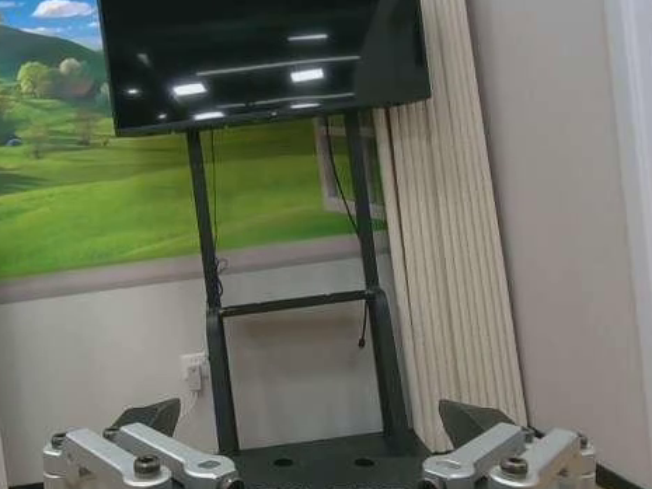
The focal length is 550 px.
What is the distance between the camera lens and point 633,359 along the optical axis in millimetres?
1343

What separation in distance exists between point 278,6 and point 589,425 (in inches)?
58.68

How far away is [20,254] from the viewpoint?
1.784 m

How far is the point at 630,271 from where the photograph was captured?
4.351ft

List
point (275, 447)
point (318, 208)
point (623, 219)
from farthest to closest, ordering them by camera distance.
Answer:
point (318, 208) > point (275, 447) > point (623, 219)

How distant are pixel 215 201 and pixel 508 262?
1.012 metres

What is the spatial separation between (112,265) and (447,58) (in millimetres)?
1311

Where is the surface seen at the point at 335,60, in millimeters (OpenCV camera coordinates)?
(26, -552, 1699)

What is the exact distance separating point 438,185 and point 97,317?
122.8cm

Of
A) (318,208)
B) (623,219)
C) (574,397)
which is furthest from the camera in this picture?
(318,208)

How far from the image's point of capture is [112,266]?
182.5 centimetres

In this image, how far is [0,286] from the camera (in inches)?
69.72

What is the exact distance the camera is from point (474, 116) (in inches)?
73.13

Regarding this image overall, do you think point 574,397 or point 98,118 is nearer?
point 574,397

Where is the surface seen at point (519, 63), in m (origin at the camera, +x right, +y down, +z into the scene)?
(0.563, -0.528, 1.689)

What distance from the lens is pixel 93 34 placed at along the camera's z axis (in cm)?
184.1

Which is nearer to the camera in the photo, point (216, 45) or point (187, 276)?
point (216, 45)

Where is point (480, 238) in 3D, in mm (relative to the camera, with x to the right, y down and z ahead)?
(500, -15, 1841)

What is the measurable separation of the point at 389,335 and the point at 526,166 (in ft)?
2.152

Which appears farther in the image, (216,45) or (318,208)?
(318,208)

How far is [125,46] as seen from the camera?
64.04 inches

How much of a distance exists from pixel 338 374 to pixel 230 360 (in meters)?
0.383

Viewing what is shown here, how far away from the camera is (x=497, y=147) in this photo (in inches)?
73.70
